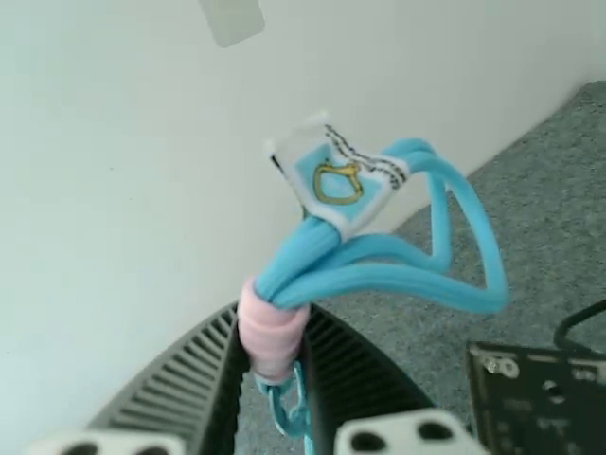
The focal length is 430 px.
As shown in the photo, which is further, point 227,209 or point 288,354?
point 227,209

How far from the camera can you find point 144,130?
44.6cm

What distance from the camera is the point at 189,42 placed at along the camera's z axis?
43.0cm

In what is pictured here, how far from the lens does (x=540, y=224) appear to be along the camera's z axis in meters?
0.500

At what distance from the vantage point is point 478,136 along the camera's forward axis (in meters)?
0.633

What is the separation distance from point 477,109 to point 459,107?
0.034 m

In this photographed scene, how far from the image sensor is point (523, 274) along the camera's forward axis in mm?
463

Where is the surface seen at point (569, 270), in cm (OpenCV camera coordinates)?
(27.7, 4.0, 44.4)

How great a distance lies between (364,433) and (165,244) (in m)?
0.464

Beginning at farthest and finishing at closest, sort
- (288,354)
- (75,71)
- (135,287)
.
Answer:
(135,287) → (75,71) → (288,354)

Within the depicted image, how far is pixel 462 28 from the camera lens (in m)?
0.549

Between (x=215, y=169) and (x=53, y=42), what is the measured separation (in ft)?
0.627

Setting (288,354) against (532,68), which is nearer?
(288,354)

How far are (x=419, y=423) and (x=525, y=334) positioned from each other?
401 millimetres

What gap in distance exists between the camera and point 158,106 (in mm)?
442

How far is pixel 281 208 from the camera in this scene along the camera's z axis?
21.56 inches

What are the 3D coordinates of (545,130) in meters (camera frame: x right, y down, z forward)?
(0.346, -0.144, 0.609)

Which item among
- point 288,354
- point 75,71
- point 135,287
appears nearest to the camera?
point 288,354

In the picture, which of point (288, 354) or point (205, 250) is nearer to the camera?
point (288, 354)

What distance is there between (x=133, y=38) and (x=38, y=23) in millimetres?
79

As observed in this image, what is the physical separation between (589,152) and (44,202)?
2.102 ft

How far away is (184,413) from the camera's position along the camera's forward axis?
82mm

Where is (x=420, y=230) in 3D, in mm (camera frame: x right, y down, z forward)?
(160, -1, 575)
